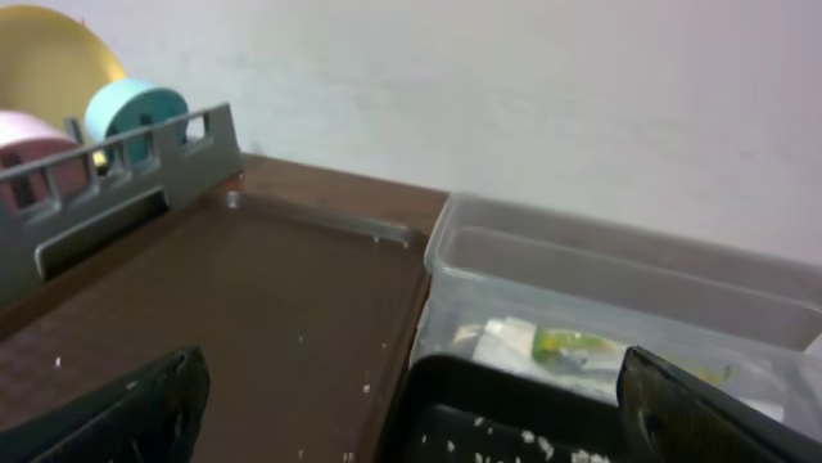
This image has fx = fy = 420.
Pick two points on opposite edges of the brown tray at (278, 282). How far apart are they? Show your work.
Actual size ≈ 31.1 cm
Opposite edges: (31, 296), (405, 358)
Apparent size = √((405 - 31)² + (358 - 296)²) = 379 px
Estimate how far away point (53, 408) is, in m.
0.26
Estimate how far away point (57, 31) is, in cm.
48.6
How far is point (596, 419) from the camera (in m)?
0.27
